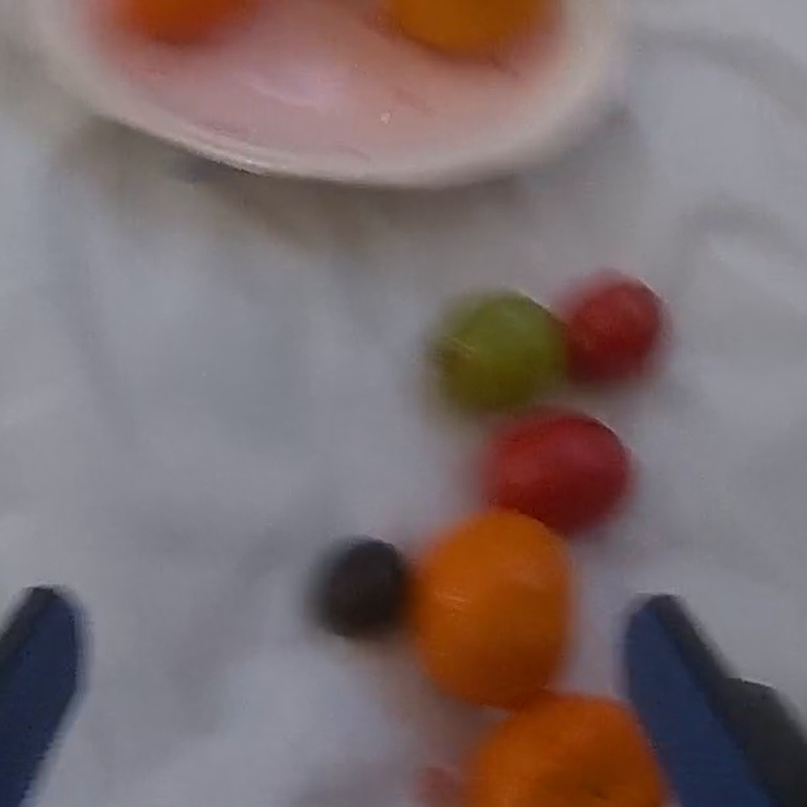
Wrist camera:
If a scanner moves across this frame right to left, which of the small dark fruit located at (x=362, y=585) or the green tomato located at (x=496, y=352) gets scanned earlier?
the green tomato
Measuring each object's horizontal distance from the right edge of the image, which is farther, the small dark fruit located at (x=362, y=585) or the green tomato located at (x=496, y=352)?
the small dark fruit
